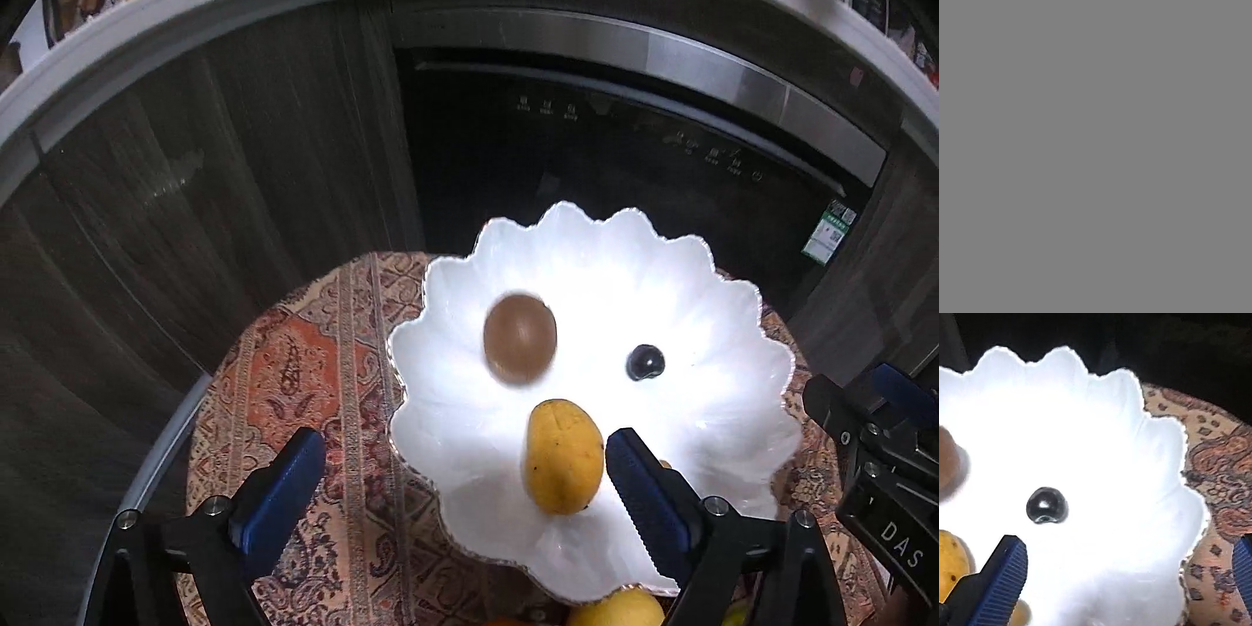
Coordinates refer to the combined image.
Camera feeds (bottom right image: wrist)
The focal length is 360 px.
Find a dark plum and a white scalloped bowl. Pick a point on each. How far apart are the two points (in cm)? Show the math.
Dark plum: at (1047, 507), depth ≈ 24.8 cm
White scalloped bowl: at (1124, 422), depth ≈ 27.0 cm
Gap in the image plane ≈ 8.2 cm
Depth gap = 27.0 - 24.8 = 2.2 cm
Total distance = sqrt(gap in the image plane^2 + depth gap^2) = sqrt(8.2^2 + 2.2^2) = 8.5 cm
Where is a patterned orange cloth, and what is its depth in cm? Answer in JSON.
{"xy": [1247, 474], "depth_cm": 29.5}
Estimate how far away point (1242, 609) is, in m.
0.222
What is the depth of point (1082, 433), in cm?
28.8
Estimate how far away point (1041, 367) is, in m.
0.295
